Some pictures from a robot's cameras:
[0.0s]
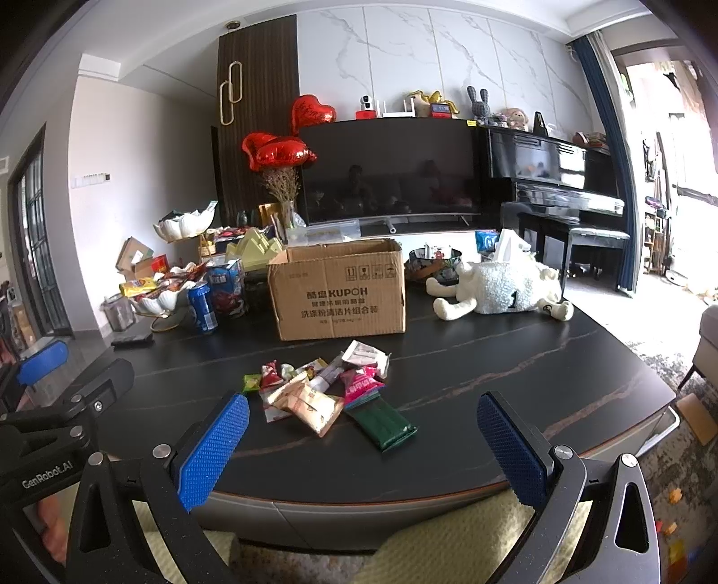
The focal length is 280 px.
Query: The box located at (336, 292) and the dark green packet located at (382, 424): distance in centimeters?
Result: Around 23.7 centimeters, point to point.
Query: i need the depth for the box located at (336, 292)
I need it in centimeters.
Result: The depth is 46.1 centimeters.
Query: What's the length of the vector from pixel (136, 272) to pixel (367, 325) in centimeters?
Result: That's roughly 238.7 centimeters.
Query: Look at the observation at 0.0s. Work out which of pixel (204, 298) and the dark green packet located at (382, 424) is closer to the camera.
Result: The dark green packet located at (382, 424).
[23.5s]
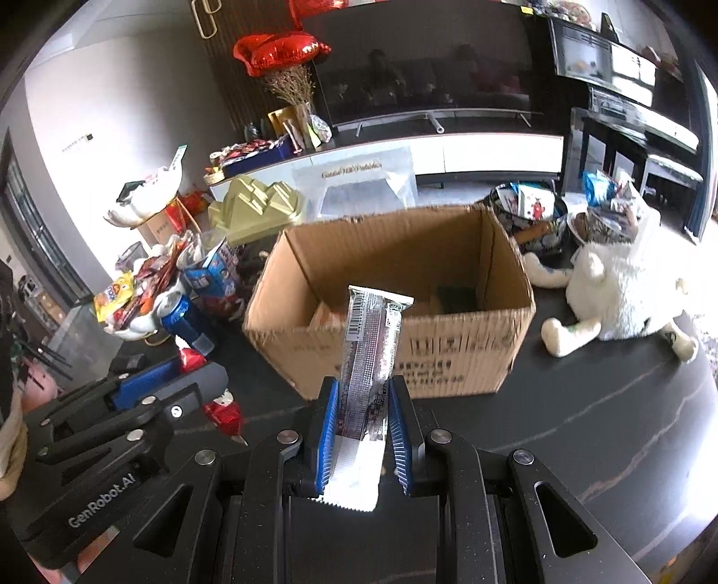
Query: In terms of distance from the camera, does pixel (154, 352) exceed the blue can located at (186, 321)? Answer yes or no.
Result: Yes.
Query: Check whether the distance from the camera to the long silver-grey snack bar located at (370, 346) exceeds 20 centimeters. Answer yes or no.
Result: No.
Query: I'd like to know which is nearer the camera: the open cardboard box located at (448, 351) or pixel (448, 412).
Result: The open cardboard box located at (448, 351) is closer to the camera.
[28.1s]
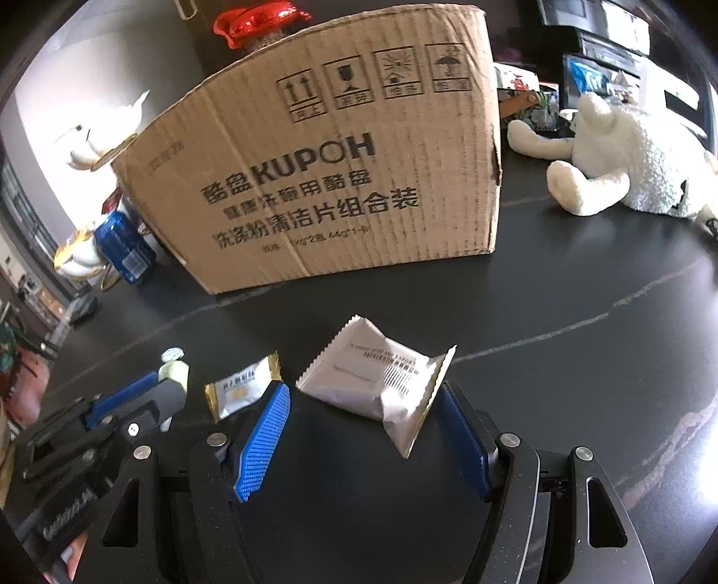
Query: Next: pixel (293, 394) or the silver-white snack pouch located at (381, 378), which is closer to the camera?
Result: Closer: the silver-white snack pouch located at (381, 378)
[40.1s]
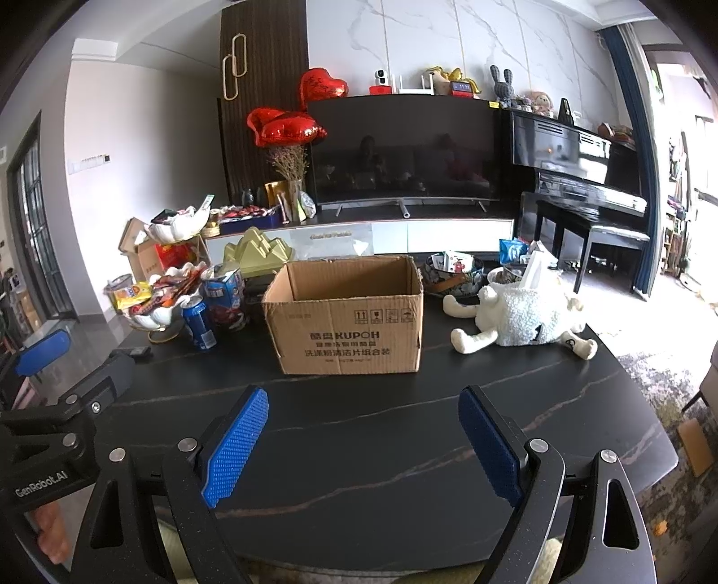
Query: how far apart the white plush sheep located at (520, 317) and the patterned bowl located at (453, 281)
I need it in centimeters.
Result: I'd say 19.9 centimeters.
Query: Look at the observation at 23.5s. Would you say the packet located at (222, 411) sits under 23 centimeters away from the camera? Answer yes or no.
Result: Yes.
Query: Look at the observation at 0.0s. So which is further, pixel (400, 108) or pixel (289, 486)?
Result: Pixel (400, 108) is farther.
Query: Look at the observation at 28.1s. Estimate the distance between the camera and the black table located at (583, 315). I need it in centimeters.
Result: I'd estimate 12.4 centimeters.
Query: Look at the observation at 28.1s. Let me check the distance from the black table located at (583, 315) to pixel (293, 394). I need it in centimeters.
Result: They're about 17.4 centimeters apart.
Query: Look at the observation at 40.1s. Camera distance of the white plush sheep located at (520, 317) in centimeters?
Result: The camera is 44.2 centimeters from the white plush sheep located at (520, 317).
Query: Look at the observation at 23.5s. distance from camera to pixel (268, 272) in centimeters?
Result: The depth is 26.6 centimeters.
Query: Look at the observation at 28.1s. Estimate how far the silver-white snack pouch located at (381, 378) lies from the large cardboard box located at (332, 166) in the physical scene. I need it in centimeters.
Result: It comes to 10.2 centimeters.
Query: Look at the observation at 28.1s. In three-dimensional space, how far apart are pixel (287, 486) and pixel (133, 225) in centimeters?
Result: I get 40.1 centimeters.
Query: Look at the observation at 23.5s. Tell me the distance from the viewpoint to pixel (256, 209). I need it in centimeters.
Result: Approximately 43.6 centimeters.
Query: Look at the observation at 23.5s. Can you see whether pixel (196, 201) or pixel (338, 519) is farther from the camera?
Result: pixel (196, 201)
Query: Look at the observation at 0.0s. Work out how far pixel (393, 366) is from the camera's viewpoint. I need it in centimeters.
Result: 42.1 centimeters from the camera.
